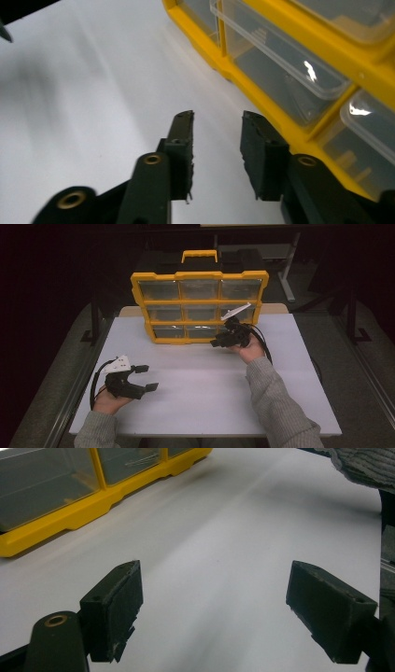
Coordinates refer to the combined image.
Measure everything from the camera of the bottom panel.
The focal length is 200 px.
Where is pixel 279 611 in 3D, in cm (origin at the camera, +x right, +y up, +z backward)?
(8.3, -5.2, -19.9)

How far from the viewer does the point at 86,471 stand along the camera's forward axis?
0.238 metres

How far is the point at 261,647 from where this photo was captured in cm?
17.5

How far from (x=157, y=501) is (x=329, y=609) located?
274 millimetres

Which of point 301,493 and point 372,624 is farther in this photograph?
point 301,493

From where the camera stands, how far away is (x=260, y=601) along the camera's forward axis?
20.5 centimetres

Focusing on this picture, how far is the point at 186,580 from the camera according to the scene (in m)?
0.214

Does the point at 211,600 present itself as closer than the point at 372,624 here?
No

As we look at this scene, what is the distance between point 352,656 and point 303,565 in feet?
0.121

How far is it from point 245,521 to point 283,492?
12.5 cm

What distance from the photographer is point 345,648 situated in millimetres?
68

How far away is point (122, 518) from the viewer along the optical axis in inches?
10.61

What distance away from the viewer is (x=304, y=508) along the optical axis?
12.89 inches

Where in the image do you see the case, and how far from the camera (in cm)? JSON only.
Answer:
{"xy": [70, 513], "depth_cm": 23.0}

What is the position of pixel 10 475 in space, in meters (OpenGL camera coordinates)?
(-0.169, 0.076, -0.183)

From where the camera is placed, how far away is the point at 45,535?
0.219 m

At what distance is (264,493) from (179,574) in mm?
228
